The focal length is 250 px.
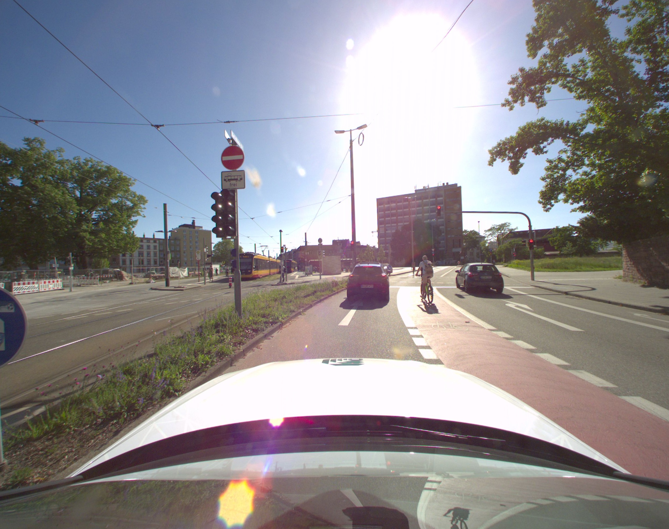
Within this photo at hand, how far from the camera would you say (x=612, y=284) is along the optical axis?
13563 millimetres

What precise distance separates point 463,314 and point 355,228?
43.6 feet

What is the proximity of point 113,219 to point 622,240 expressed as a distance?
61.1 m

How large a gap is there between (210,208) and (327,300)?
604 cm

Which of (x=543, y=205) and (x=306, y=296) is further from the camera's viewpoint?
(x=543, y=205)

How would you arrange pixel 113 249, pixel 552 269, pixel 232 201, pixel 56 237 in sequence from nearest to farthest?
pixel 232 201 → pixel 552 269 → pixel 56 237 → pixel 113 249

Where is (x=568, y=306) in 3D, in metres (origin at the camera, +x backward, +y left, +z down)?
(-8.52, -7.80, 1.46)

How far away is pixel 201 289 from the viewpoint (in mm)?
19402

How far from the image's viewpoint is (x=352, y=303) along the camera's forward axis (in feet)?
31.1

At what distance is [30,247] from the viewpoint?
35.2 metres

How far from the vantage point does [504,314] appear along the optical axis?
730 centimetres

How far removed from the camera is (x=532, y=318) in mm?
6812

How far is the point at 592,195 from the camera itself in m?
16.7

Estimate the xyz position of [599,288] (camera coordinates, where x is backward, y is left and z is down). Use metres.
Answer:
(-12.35, -12.83, 1.23)

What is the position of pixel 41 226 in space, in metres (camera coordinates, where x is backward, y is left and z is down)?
(-33.68, 40.11, -4.82)

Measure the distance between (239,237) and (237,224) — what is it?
38 centimetres

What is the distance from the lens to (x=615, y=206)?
47.3ft

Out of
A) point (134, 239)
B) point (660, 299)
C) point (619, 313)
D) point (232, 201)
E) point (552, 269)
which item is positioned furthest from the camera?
point (134, 239)

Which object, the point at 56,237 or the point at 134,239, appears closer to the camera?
the point at 56,237

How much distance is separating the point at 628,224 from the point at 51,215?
58241mm

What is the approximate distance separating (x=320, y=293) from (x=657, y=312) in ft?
35.7

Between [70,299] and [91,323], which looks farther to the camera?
[70,299]

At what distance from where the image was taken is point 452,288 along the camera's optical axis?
14.9 m
